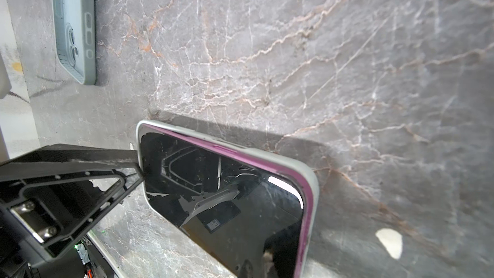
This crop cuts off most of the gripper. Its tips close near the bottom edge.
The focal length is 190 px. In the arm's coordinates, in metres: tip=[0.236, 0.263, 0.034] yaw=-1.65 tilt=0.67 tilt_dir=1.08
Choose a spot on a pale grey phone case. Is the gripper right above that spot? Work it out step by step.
Pale grey phone case: at (311, 180)
Where the gripper would land: (267, 257)
Gap right in the image ≈ 0.020 m
Gap up in the image ≈ 0.042 m
Image right, in the arm's axes = (cos(yaw), sin(yaw)) = (cos(-1.65), sin(-1.65)) = (-0.079, -0.997)
Image up, in the arm's axes = (-sin(yaw), cos(yaw)) = (0.997, -0.079)
Move = gap right * image right + gap up * image up = 0.020 * (-0.079, -0.997) + 0.042 * (0.997, -0.079) = (0.040, -0.023) m
Goal = tip + move = (0.236, 0.263) + (0.040, -0.023) = (0.276, 0.240) m
Distance to move = sqrt(0.040^2 + (-0.023)^2) = 0.046 m
Lined up (within 0.02 m)? 0.046 >= 0.02, so no
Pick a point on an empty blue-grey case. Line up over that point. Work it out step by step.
Empty blue-grey case: at (75, 41)
Where the gripper would land: (267, 257)
Gap right in the image ≈ -0.258 m
Gap up in the image ≈ 0.147 m
Image right, in the arm's axes = (cos(yaw), sin(yaw)) = (cos(-1.65), sin(-1.65)) = (-0.079, -0.997)
Image up, in the arm's axes = (-sin(yaw), cos(yaw)) = (0.997, -0.079)
Move = gap right * image right + gap up * image up = -0.258 * (-0.079, -0.997) + 0.147 * (0.997, -0.079) = (0.167, 0.246) m
Goal = tip + move = (0.236, 0.263) + (0.167, 0.246) = (0.403, 0.509) m
Distance to move = sqrt(0.167^2 + 0.246^2) = 0.297 m
Lined up already (within 0.02 m)? 0.297 >= 0.02, so no
